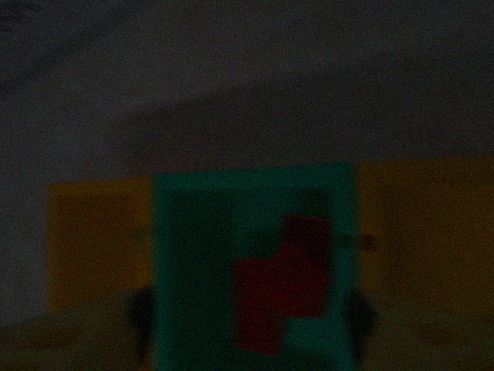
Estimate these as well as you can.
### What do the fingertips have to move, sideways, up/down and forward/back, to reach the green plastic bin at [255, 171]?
Seen from the gripper's frame, the fingertips reach the green plastic bin at [255, 171] by moving 4 millimeters to the right, 12 millimeters up and 76 millimeters forward.

